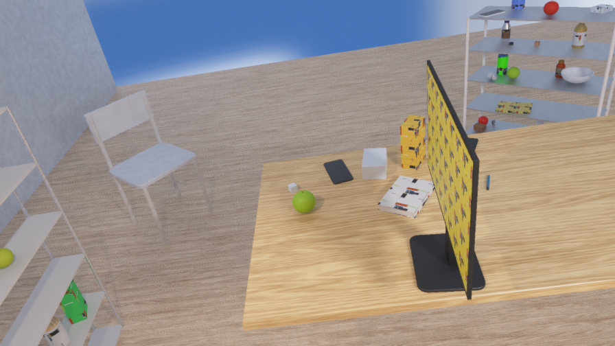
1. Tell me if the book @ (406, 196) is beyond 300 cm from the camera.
no
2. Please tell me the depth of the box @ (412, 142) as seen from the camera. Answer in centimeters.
158 cm
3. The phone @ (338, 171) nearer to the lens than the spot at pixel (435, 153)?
no
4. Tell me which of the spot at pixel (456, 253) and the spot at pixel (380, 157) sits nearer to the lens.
the spot at pixel (456, 253)
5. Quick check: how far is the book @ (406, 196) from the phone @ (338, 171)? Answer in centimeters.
32 cm
